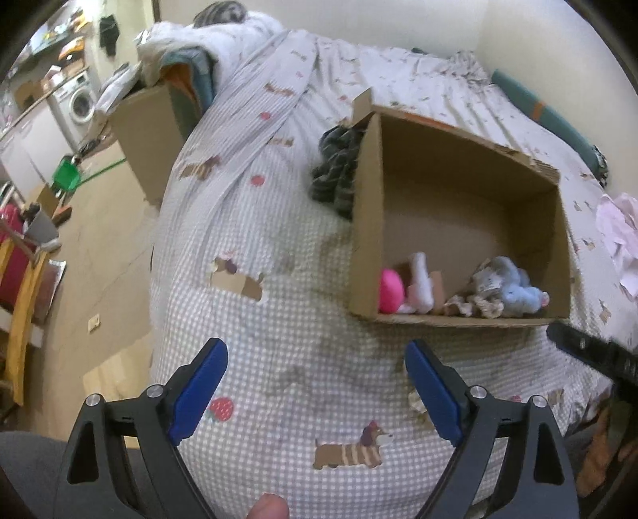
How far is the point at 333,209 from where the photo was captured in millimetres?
325

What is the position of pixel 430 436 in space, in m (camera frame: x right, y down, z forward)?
(0.115, 0.166, 0.187)

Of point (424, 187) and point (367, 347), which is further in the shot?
point (424, 187)

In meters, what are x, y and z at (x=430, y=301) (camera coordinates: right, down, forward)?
(0.122, 0.032, 0.242)

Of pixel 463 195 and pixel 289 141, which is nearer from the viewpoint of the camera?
pixel 463 195

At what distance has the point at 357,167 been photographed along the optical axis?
0.267 metres

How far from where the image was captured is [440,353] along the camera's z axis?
226 millimetres

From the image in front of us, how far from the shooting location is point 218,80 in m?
0.363

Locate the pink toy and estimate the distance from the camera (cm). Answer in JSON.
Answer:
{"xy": [390, 290], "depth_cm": 22.4}

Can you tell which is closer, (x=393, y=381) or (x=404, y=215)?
(x=393, y=381)

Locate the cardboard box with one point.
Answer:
(365, 224)

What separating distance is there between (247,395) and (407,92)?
869mm

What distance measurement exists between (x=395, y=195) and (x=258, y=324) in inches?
8.72

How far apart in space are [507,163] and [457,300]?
0.179 meters

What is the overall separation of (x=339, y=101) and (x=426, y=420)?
2.205 feet

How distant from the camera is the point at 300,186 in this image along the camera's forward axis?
0.339 m

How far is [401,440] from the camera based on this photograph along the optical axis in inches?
7.38

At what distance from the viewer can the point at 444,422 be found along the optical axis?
2.50 inches

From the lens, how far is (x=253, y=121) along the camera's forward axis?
38.6 cm
